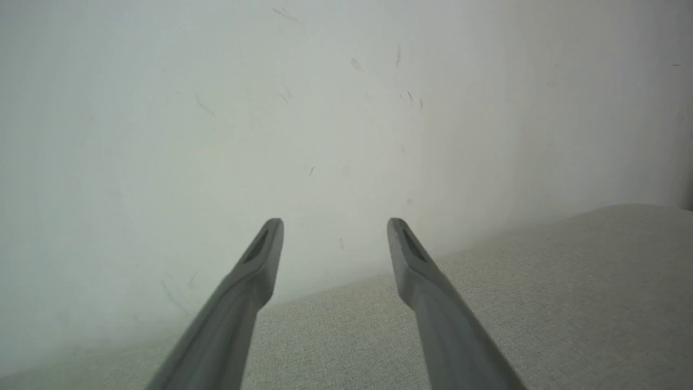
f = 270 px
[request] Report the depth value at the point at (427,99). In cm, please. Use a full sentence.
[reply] The distance between the lens and the point at (427,99) is 40.9 centimeters.
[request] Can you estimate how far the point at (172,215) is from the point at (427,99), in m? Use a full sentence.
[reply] From the point at (427,99) to the point at (172,215) it is 0.405 meters.
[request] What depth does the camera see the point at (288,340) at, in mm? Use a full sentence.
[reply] The camera sees the point at (288,340) at a depth of 260 millimeters.
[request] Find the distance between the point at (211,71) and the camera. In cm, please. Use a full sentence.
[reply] Measured from the camera, the point at (211,71) is 32.5 centimeters away.
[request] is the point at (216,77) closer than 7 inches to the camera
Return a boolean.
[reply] false
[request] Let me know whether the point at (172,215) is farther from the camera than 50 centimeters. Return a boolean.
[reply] false
